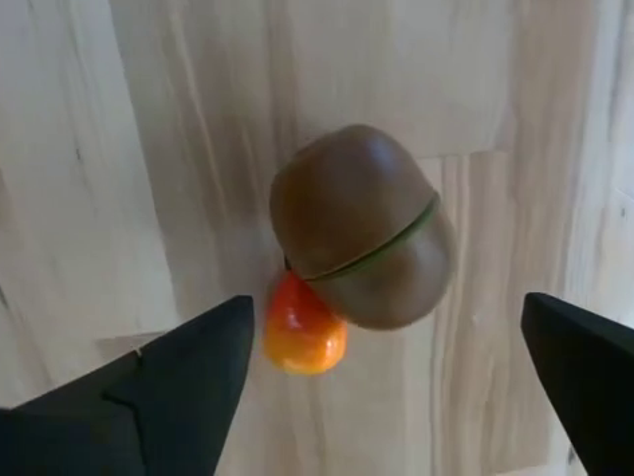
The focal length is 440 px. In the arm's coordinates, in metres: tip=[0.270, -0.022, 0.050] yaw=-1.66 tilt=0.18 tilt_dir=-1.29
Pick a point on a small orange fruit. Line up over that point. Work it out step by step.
Small orange fruit: at (304, 326)
Going straight down, the gripper lands at: (380, 279)
Error right in the image ≈ -0.022 m
Error up in the image ≈ -0.022 m
Image right, in the arm's axes = (cos(yaw), sin(yaw)) = (cos(-1.66), sin(-1.66)) = (-0.089, -0.996)
Image up, in the arm's axes = (-sin(yaw), cos(yaw)) = (0.996, -0.089)
Move = error right × image right + error up × image up = -0.022 × (-0.089, -0.996) + (-0.022) × (0.996, -0.089) = (-0.020, 0.024) m
Target = tip + move = (0.270, -0.022) + (-0.020, 0.024) = (0.250, 0.002) m
Length of the move = √((-0.020)² + 0.024²) = 0.031 m
Lined up to begin with (within 0.02 m)? 0.031 ≥ 0.02, so no
